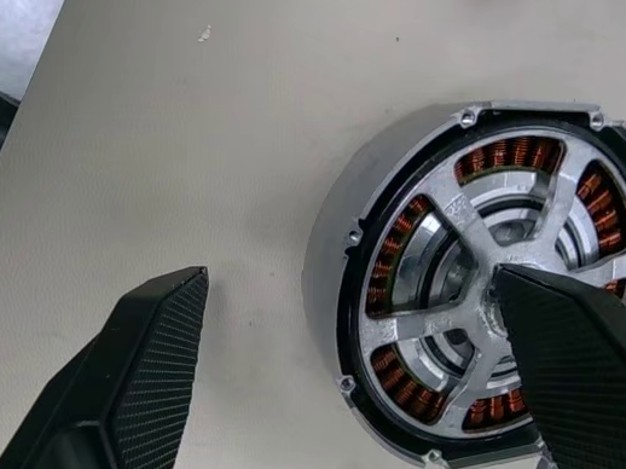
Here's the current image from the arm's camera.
Need the farther of the motor housing at [354, 268] and point [126, 368] from the camera.
Options: point [126, 368] | the motor housing at [354, 268]
=> the motor housing at [354, 268]
Need the farther of point [291, 342] and point [511, 316] from the camera.
Options: point [511, 316] | point [291, 342]
=> point [291, 342]
Need the farther of point [554, 70] and point [19, 331] from the camera.
Options: point [554, 70] | point [19, 331]
=> point [554, 70]
From the camera, how far is point [357, 106]?
Options: 0.06 m | 0.49 m | 0.12 m | 0.25 m
=> 0.12 m
